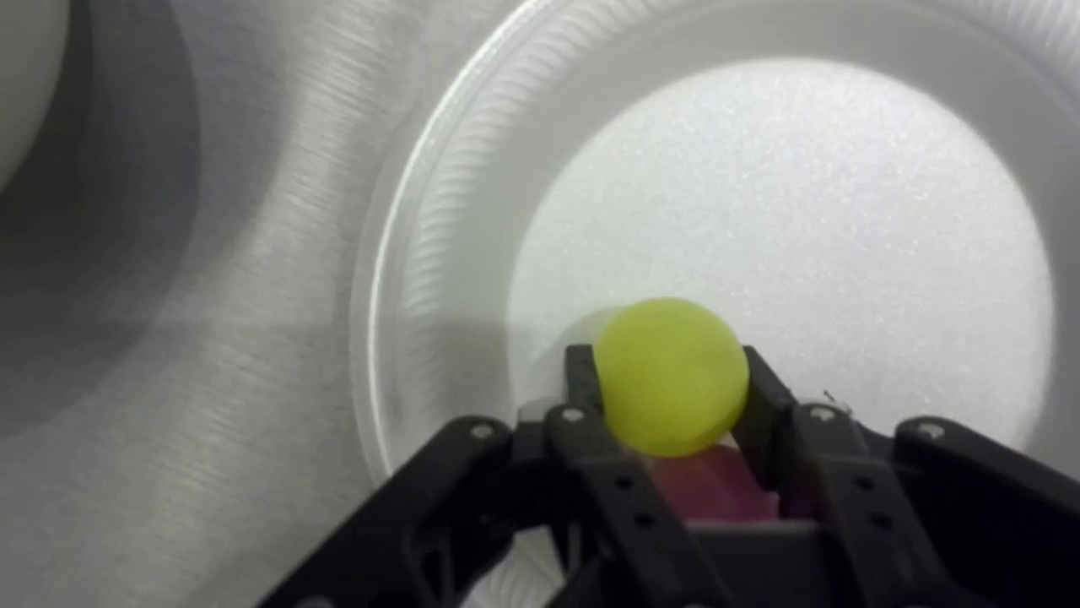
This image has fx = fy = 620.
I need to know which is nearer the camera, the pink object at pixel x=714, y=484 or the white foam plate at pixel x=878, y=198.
the pink object
